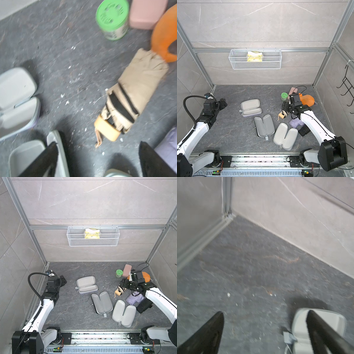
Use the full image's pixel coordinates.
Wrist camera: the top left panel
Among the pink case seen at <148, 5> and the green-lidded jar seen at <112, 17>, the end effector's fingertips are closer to the green-lidded jar.
